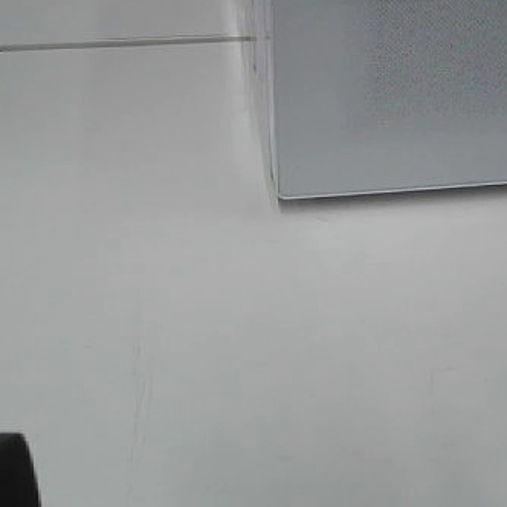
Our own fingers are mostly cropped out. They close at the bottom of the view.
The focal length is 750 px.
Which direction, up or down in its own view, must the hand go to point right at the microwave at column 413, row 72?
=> Up
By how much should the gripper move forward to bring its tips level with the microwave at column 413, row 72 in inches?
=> About 15.2 inches
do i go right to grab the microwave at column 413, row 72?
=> Yep
